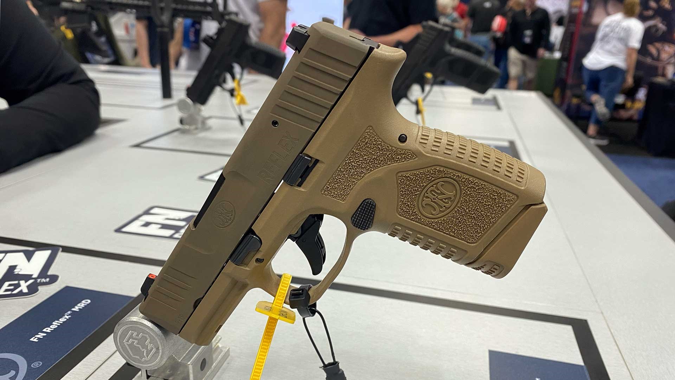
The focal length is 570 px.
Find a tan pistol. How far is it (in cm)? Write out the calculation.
Pixel: (341, 181)
Endpoints: (149, 289), (534, 168)
Size in pixels = sqrt((534 - 149)^2 + (289 - 168)^2) = 404 px
Physical size ≈ 16.6 cm
Distance = focal length * physical size / size in pixels = 570 * 16.6 / 404 = 23.4 cm
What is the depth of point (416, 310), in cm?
32.5
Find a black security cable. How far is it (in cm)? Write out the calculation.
Pixel: (332, 365)
Endpoints: (308, 308), (337, 379)
Size in pixels = sqrt((337 - 308)^2 + (379 - 308)^2) = 77 px
Physical size ≈ 3.4 cm
Distance = focal length * physical size / size in pixels = 570 * 3.4 / 77 = 25.2 cm
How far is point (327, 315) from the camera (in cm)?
31.9
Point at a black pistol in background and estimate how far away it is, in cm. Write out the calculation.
Pixel: (223, 66)
Endpoints: (180, 123), (252, 40)
Size in pixels = sqrt((252 - 180)^2 + (123 - 40)^2) = 110 px
Physical size ≈ 12.2 cm
Distance = focal length * physical size / size in pixels = 570 * 12.2 / 110 = 63.2 cm
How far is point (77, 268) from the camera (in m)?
0.350
